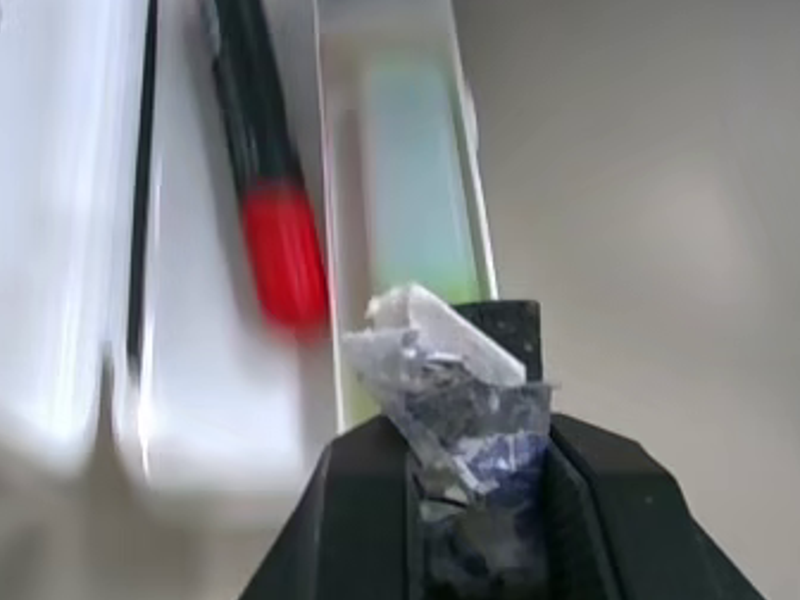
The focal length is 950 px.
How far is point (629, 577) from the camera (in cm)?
6.7
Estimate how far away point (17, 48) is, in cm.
19.2
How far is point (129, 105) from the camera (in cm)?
22.7
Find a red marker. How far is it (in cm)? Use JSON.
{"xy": [263, 160], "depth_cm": 22.4}
